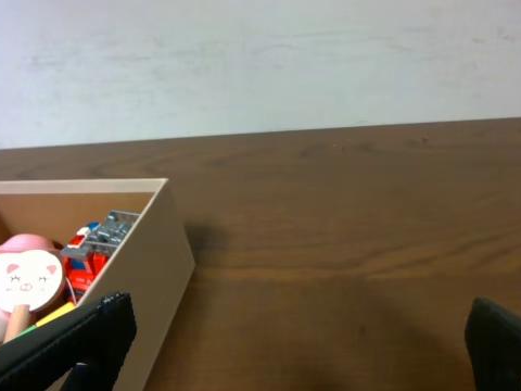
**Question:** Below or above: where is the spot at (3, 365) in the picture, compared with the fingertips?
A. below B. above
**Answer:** A.

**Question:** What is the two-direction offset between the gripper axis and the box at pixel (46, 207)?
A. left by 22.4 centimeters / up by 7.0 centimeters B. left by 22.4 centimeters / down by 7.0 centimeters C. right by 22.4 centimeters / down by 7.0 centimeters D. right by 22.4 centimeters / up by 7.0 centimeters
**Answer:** B.

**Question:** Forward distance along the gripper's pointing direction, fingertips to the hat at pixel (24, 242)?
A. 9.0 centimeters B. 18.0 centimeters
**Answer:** B.

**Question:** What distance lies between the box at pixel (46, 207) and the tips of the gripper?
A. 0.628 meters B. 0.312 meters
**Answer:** B.

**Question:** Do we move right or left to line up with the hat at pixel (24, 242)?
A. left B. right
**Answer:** A.

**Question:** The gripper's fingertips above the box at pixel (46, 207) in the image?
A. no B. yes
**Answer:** A.

